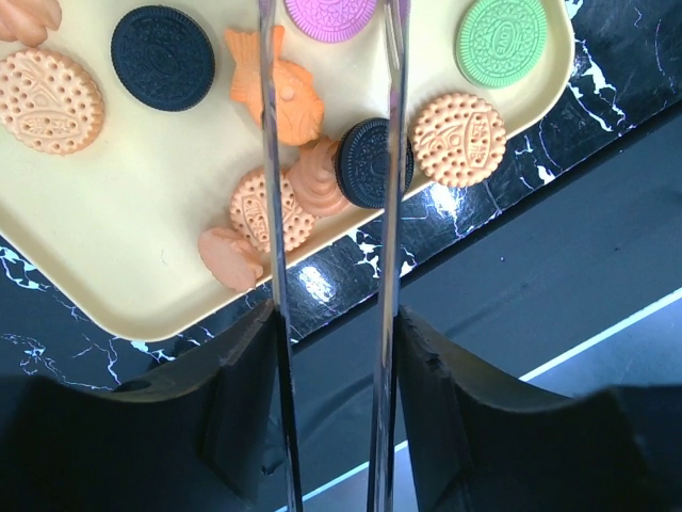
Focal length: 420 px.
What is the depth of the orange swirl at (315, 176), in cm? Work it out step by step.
True span ≈ 4.0 cm
Endpoints: (310, 141), (321, 216)
Apparent span = sqrt((321 - 310)^2 + (216 - 141)^2) = 76 px
Depth = focal length * true span / apparent span = 420 * 4.0 / 76 = 22.1 cm
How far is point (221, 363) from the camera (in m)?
0.09
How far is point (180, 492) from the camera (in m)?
0.07
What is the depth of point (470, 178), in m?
0.22
